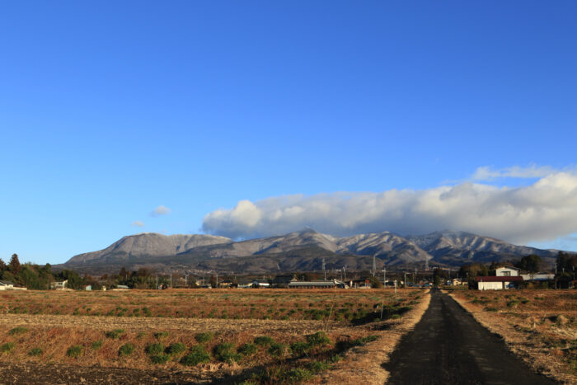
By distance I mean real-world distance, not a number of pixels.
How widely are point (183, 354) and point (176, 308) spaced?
127ft

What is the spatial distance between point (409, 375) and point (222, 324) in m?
30.8

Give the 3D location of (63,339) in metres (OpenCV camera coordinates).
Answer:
(-15.25, 9.96, 32.38)

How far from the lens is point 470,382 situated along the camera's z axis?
61.1ft

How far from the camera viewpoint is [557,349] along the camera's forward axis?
85.0 ft

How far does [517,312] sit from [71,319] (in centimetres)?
5299

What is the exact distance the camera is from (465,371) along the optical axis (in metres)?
20.8

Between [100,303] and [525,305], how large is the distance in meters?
68.2

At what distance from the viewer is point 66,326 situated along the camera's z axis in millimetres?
39594

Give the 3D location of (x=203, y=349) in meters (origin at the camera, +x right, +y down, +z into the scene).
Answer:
(-5.18, 9.51, 28.95)

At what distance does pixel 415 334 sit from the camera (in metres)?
34.7

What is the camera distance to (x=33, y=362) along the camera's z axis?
96.9ft

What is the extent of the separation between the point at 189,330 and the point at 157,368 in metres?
12.2

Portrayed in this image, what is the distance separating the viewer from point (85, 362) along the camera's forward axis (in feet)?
95.8

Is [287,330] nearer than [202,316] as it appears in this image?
Yes

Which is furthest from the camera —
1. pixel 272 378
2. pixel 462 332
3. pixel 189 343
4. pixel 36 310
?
pixel 36 310

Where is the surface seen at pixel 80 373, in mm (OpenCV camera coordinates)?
(-11345, 9840, 26000)

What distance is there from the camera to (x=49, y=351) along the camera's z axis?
31109mm

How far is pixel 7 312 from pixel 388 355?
61.2m

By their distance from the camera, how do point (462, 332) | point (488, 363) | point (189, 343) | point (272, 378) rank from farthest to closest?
point (462, 332), point (189, 343), point (488, 363), point (272, 378)

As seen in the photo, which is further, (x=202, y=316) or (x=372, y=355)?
(x=202, y=316)

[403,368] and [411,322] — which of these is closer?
[403,368]

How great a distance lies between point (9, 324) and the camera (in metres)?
43.7
